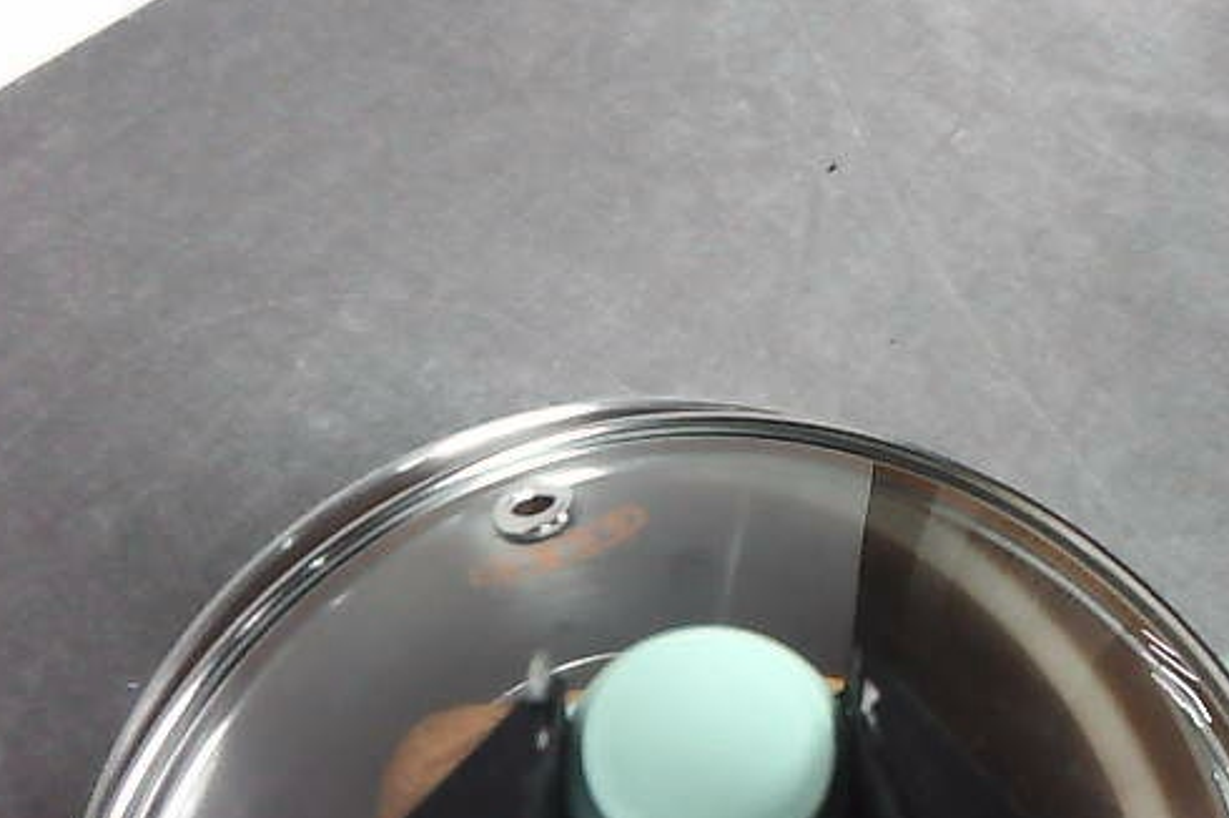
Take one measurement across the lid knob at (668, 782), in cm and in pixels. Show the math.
True span ≈ 2.5 cm
Edge pixels: (569, 787), (835, 774)
Apparent span = √((835 − 569)² + (787 − 774)²) = 266 px
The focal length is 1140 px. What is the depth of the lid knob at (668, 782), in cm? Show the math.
Depth = focal length × true span / apparent span = 1140 × 2.5 / 266 = 10.7 cm
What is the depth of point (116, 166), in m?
0.425
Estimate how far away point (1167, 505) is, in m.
0.361
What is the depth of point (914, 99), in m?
0.472
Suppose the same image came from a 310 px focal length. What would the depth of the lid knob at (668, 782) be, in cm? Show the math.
Depth = focal length × true span / apparent span = 310 × 2.5 / 266 = 2.9 cm
